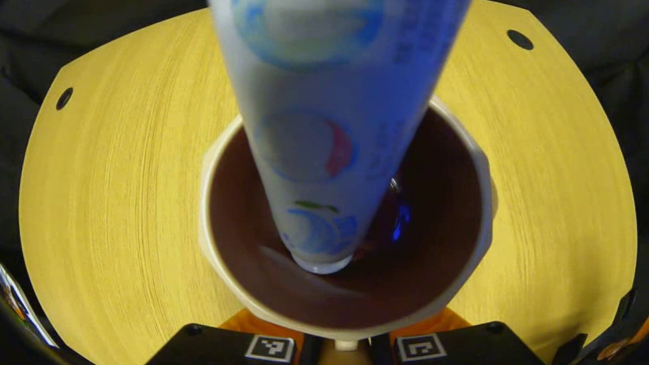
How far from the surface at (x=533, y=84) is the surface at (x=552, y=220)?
26.9 centimeters
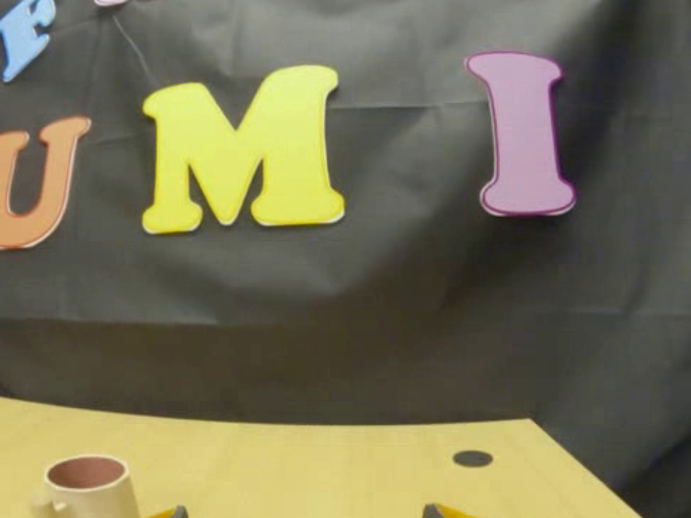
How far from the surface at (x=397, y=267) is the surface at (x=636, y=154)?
47.4 centimeters
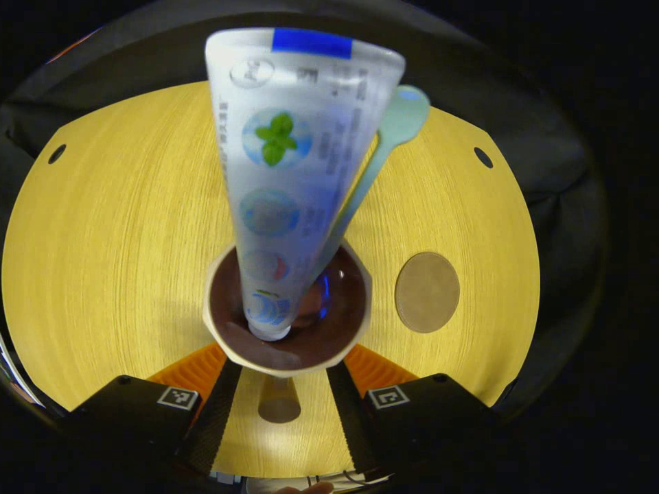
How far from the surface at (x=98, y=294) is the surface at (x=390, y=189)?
47.3 centimeters
